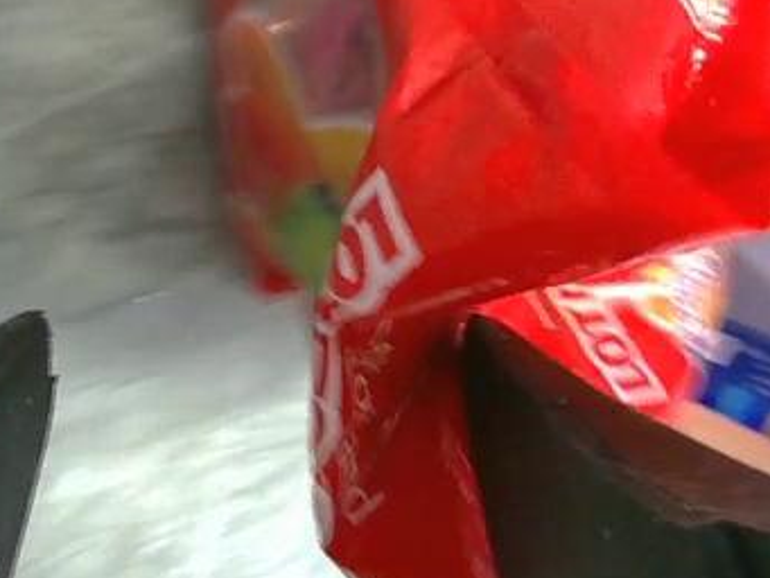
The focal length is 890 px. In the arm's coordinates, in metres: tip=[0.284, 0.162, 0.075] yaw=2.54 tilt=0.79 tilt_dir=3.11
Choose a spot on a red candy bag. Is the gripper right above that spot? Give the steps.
Red candy bag: at (527, 68)
Going straight down, the gripper lands at: (255, 337)
Gap right in the picture ≈ 0.025 m
Gap up in the picture ≈ 0.048 m
Picture right, in the arm's axes = (cos(yaw), sin(yaw)) = (cos(2.54), sin(2.54)) = (-0.824, 0.566)
Picture up, in the arm's axes = (-sin(yaw), cos(yaw)) = (-0.566, -0.824)
Move = gap right × picture right + gap up × picture up = 0.025 × (-0.824, 0.566) + 0.048 × (-0.566, -0.824) = (-0.048, -0.025) m
Target = tip + move = (0.284, 0.162) + (-0.048, -0.025) = (0.236, 0.137) m
Length of the move = √((-0.048)² + (-0.025)²) = 0.054 m
Lined up (within 0.02 m)? 0.054 ≥ 0.02, so no
